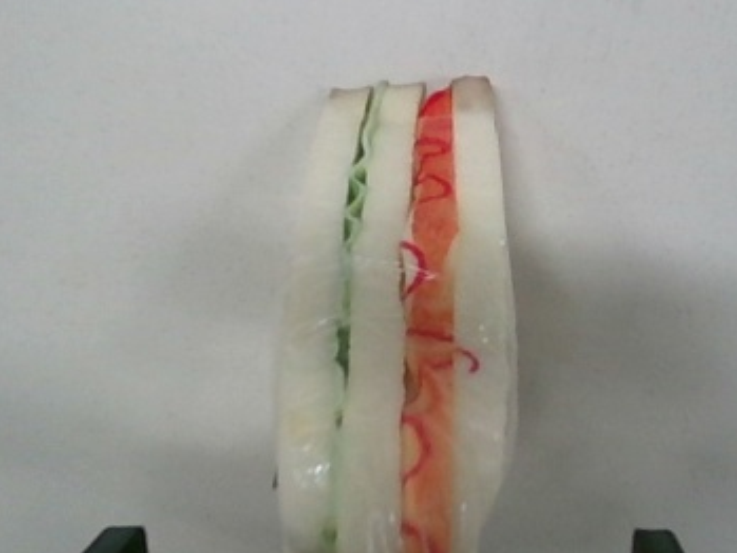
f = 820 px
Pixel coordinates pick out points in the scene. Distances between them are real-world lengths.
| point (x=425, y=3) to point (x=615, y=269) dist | 9 cm |
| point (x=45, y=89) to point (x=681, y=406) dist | 21 cm |
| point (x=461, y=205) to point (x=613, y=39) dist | 7 cm |
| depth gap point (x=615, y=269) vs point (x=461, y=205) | 5 cm |
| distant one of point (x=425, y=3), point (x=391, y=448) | point (x=425, y=3) |
